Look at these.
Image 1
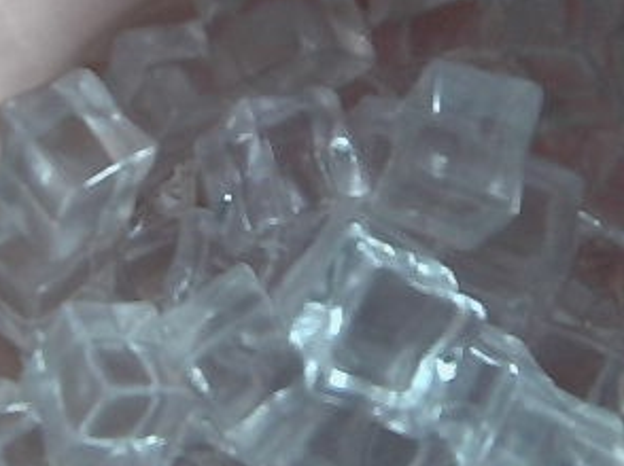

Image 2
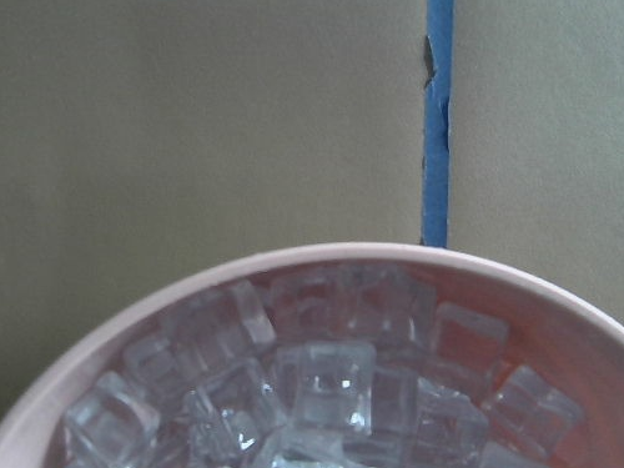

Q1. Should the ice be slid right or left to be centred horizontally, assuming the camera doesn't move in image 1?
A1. left

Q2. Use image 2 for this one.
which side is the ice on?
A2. right

